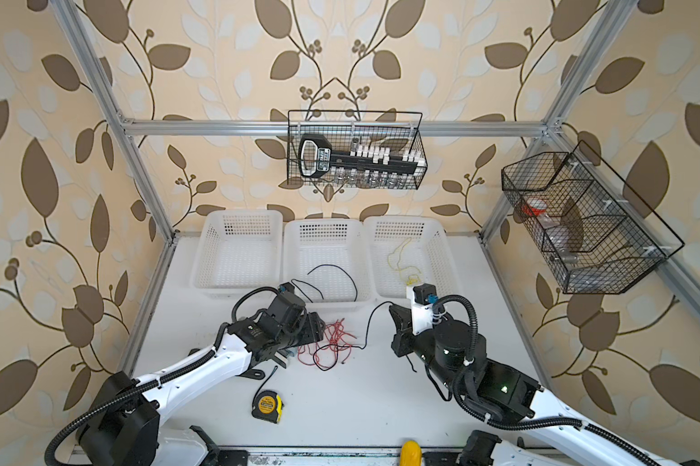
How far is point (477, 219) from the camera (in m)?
1.211
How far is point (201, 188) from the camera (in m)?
1.106
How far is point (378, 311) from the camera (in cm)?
75.3
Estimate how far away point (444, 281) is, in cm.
102.2
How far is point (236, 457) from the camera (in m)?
0.763
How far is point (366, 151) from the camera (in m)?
0.828
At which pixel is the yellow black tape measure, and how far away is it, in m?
(268, 406), 0.813 m
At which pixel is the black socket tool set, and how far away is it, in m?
(317, 158), 0.856 m
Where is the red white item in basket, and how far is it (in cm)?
(534, 207), 82.1 cm
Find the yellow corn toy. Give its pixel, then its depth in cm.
(409, 459), 73.4 cm
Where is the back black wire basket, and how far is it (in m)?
(326, 149), 0.834 m
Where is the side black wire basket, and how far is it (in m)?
(573, 207), 0.812 m
